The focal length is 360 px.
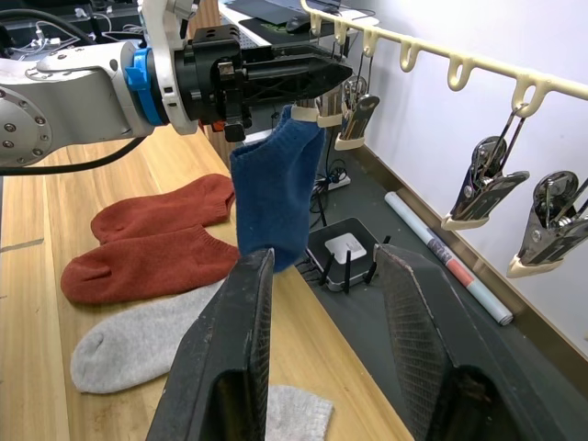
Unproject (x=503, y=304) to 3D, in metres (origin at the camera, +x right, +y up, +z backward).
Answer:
(0.633, -0.262, -1.090)

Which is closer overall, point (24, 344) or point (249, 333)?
point (249, 333)

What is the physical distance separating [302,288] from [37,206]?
0.402 m

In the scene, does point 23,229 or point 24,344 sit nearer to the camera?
point 24,344

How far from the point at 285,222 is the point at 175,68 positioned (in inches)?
7.12

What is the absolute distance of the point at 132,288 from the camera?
15.52 inches

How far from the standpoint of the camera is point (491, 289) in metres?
1.134

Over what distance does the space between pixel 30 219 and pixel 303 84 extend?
1.488 feet

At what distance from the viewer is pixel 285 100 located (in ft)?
0.817

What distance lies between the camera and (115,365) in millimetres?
337

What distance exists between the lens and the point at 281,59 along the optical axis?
0.236 m

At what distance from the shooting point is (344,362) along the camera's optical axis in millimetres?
348

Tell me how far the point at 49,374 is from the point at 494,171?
412 millimetres

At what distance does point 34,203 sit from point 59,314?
21.5cm

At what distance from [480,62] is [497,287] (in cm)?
110.5

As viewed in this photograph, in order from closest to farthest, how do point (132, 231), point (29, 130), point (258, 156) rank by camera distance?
point (29, 130)
point (258, 156)
point (132, 231)

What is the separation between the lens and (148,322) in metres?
0.368

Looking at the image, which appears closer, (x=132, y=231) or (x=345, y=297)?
(x=132, y=231)

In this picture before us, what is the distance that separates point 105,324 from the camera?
1.207ft

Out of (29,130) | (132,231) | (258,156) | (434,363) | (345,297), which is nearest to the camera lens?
(434,363)

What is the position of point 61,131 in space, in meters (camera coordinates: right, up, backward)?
(-0.161, 0.060, -0.243)

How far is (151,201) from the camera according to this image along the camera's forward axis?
19.45 inches

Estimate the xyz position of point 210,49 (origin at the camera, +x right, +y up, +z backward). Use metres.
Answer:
(-0.054, 0.109, -0.228)
